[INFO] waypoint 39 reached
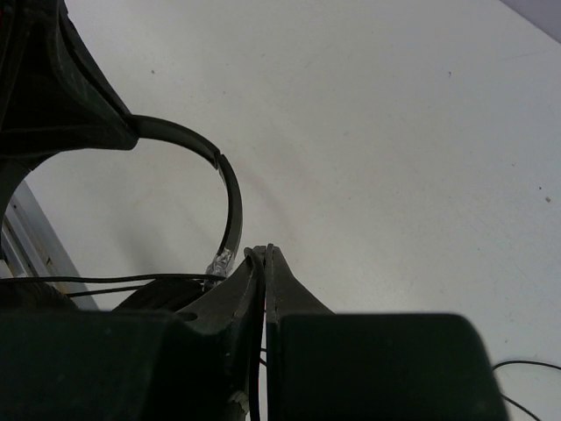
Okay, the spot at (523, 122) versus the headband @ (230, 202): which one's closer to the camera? headband @ (230, 202)
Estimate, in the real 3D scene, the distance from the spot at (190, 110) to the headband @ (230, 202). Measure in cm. 28.8
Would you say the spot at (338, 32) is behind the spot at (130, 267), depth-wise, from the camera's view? Yes
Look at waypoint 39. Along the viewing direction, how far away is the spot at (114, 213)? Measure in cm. 39.8
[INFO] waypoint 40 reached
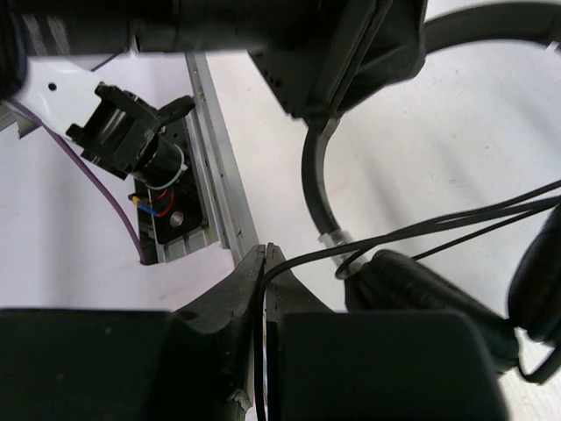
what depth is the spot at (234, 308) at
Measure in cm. 8.1
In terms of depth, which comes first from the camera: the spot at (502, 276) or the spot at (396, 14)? spot at (396, 14)
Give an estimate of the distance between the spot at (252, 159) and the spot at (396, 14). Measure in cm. 29.1
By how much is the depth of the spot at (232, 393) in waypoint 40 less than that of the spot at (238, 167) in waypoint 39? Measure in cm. 35.7
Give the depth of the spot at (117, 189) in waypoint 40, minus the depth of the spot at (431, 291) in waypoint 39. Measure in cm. 12.7
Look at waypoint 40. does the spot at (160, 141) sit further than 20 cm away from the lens Yes
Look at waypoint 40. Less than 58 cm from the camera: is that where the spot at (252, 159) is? Yes
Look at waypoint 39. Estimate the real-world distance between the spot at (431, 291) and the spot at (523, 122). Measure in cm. 26.7
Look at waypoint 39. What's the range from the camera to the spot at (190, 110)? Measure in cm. 44.7
